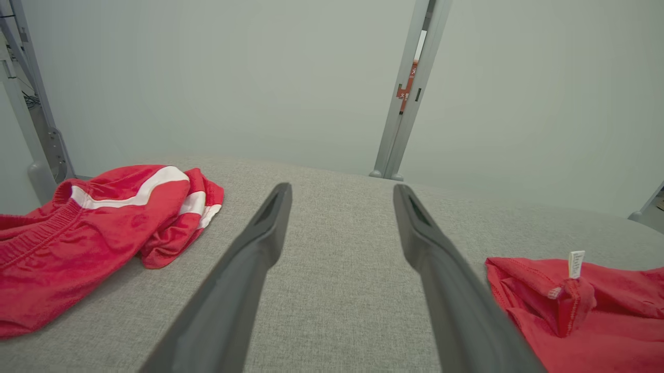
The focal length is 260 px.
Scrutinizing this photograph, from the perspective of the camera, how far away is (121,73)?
65.7 cm

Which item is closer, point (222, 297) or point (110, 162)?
point (222, 297)

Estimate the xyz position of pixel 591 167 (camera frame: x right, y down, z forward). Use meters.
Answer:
(0.826, -0.038, 0.773)

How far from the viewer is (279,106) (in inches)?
27.42

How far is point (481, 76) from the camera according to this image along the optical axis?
65.2cm

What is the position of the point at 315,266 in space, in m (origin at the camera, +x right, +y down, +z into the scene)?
(-0.016, 0.087, 0.251)

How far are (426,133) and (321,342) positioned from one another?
65.6cm

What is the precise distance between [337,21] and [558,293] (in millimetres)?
644

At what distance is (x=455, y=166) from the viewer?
0.773m

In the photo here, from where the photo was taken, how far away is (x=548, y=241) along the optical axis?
1.154 feet

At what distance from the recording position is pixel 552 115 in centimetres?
69.7

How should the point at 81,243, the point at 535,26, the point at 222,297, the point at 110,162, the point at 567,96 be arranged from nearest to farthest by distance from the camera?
1. the point at 222,297
2. the point at 81,243
3. the point at 535,26
4. the point at 567,96
5. the point at 110,162

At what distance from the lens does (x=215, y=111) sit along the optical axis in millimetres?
704

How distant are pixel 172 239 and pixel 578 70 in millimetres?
965

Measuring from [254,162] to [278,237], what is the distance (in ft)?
1.234

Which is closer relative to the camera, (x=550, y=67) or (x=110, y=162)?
(x=550, y=67)

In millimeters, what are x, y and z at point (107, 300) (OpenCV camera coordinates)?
(-179, 98, 193)

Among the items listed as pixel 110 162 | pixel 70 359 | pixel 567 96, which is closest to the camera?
pixel 70 359

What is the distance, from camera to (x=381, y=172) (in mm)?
791

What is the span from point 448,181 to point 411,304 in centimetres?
65.0

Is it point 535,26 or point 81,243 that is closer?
point 81,243

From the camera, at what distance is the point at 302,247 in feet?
0.887

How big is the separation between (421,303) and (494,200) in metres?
0.322
